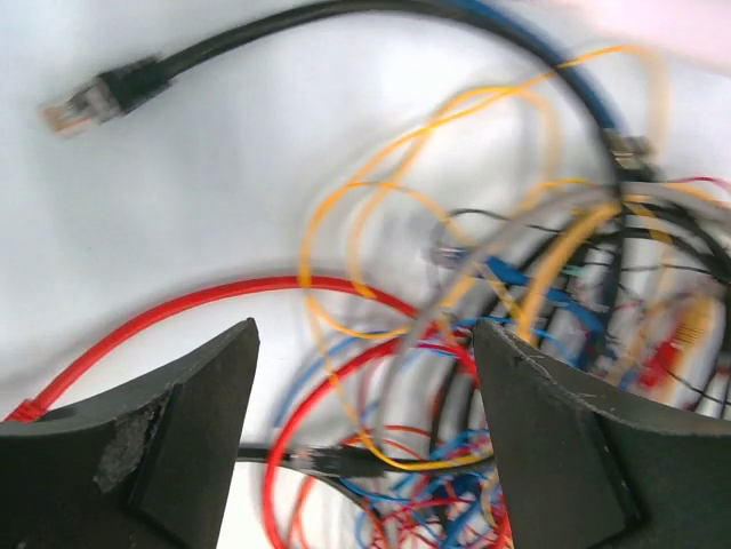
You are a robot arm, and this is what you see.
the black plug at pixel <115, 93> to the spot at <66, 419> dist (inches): 4.6
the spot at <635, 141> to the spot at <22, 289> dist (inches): 11.3
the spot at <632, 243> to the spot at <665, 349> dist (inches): 3.0
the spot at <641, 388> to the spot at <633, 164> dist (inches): 5.5
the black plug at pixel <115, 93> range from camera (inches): 5.7
